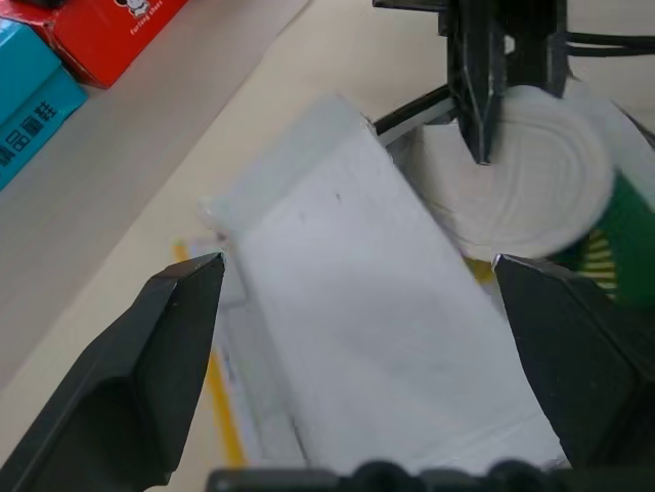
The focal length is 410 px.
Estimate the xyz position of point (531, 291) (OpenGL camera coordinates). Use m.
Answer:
(0.044, -0.009, -0.085)

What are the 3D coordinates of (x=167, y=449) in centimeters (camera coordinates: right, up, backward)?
(-2.7, -3.4, -6.7)

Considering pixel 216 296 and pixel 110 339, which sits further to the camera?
pixel 216 296

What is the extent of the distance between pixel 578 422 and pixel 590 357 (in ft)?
0.039

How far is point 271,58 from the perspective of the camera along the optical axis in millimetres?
379

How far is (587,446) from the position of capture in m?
0.066

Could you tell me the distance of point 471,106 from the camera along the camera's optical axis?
165 millimetres

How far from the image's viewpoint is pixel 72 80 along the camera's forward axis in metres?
0.421

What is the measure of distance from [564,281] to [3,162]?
0.497 meters

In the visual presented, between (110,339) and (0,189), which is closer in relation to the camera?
(110,339)

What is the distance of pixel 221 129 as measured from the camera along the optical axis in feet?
1.156

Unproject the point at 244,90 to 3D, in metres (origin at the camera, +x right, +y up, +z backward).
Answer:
(-0.076, 0.144, -0.369)

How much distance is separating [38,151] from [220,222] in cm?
27.9

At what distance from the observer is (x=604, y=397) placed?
0.063 metres

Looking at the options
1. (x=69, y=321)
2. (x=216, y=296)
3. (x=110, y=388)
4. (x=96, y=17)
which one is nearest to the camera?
(x=110, y=388)

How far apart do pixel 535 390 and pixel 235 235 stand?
8.88 inches

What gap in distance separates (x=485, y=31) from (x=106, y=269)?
0.995 feet

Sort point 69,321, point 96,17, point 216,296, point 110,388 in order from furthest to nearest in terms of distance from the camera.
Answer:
point 96,17 > point 69,321 > point 216,296 > point 110,388

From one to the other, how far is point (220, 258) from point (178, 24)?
1.501ft

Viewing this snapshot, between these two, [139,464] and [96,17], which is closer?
[139,464]

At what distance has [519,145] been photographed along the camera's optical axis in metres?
0.163

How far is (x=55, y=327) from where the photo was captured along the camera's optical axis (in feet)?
1.005

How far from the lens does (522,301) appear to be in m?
0.089
